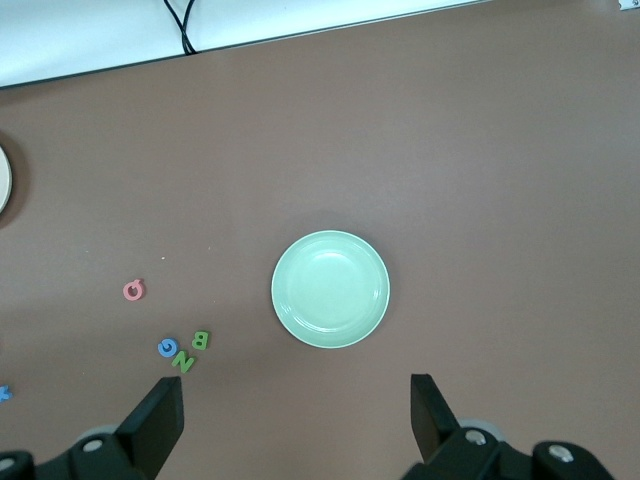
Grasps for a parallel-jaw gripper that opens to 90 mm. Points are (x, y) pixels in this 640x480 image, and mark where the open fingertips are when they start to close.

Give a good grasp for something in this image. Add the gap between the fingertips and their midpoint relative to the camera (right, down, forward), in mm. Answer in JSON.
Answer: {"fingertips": [[264, 291], [294, 286]], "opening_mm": 52, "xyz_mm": [-74, 81, 666]}

